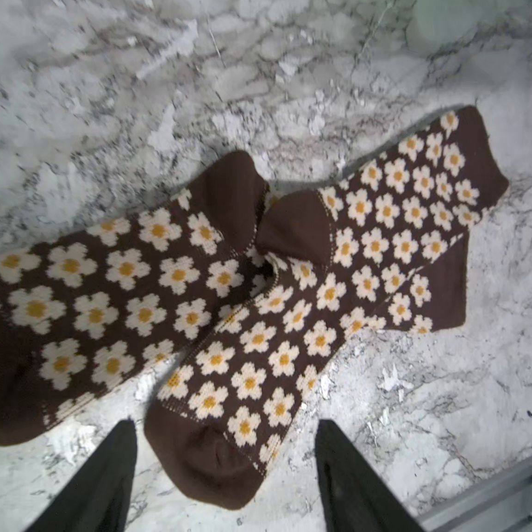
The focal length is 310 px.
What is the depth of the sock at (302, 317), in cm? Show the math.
Physical span ≈ 30.1 cm
Edge pixels: (151, 445), (492, 158)
Apparent span = √((492 - 151)² + (445 - 158)²) = 446 px
Depth = focal length × physical span / apparent span = 310 × 30.1 / 446 = 20.9 cm
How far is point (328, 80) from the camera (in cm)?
20.2
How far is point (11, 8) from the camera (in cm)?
15.1
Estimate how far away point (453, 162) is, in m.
0.227
